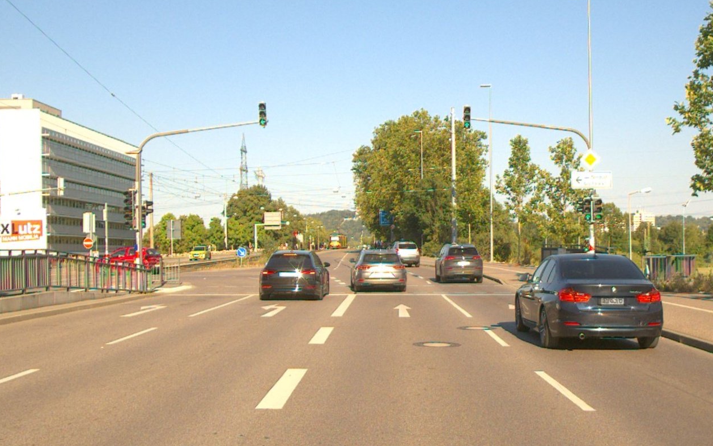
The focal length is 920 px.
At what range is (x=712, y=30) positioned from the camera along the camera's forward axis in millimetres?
27829

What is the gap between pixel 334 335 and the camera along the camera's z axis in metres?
16.3

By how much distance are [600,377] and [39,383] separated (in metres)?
6.51

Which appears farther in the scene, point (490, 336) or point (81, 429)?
point (490, 336)

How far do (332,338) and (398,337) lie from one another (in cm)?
114

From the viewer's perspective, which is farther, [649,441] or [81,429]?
[81,429]

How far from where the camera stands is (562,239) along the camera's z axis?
50585mm

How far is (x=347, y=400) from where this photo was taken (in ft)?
30.8

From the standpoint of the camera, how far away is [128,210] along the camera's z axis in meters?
34.8

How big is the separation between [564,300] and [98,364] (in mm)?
6465

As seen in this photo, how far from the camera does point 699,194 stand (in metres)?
28.6

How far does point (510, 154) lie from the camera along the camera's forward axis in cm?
6245

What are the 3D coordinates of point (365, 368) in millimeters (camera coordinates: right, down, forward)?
(122, 1788, 11834)

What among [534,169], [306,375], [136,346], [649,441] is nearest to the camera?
[649,441]

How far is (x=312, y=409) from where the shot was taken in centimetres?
876

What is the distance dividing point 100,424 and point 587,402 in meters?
4.61

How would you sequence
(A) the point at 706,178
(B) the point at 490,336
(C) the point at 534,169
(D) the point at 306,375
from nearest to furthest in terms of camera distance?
(D) the point at 306,375 → (B) the point at 490,336 → (A) the point at 706,178 → (C) the point at 534,169

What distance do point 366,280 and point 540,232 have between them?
22.2 metres

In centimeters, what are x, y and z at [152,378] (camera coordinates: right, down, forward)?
(-240, 175, 1104)

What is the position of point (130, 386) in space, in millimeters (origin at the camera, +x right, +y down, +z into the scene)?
(-2487, 1722, 10344)

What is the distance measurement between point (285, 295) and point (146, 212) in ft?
34.0

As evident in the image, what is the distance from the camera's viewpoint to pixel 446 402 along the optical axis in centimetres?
914
